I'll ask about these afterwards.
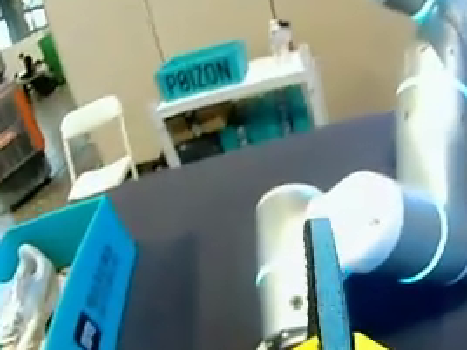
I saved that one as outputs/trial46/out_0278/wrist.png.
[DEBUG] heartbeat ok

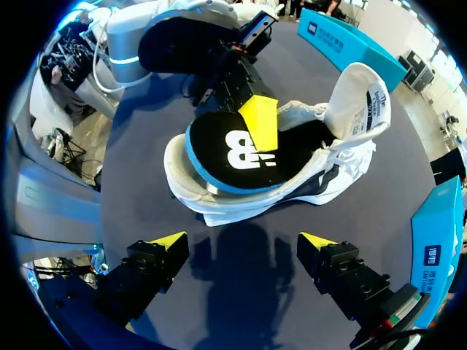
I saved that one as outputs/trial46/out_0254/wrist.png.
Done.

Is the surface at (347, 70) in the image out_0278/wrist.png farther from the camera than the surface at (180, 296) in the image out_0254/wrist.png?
Yes

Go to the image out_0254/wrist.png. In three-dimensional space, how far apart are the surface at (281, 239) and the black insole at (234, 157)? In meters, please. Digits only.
0.14

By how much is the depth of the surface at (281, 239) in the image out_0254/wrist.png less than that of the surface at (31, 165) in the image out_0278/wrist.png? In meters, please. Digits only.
3.11

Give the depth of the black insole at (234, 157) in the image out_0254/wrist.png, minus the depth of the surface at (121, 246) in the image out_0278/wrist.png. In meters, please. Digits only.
-0.58

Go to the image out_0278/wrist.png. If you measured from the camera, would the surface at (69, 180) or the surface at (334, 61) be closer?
surface at (334, 61)

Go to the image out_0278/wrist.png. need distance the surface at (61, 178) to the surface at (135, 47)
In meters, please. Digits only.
1.78

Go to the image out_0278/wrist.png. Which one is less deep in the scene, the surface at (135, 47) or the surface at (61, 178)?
surface at (135, 47)

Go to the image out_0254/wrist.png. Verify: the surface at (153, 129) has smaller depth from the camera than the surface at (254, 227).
No

